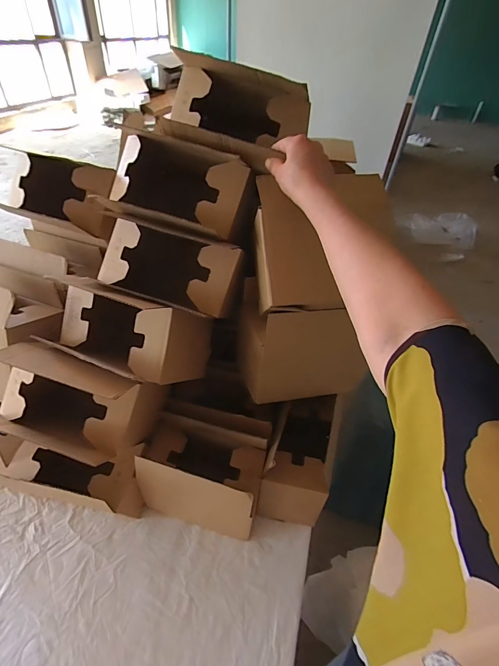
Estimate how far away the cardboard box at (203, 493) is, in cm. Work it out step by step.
Endpoints: (134, 457), (258, 498)
Actual size ≈ 26.7 cm
Size in the image = √((258 - 134)² + (498 - 457)²) = 131 px
Focal length ≈ 340 px
Distance from the camera = focal length · actual size / size in the image = 340 · 26.7 / 131 = 69.3 cm
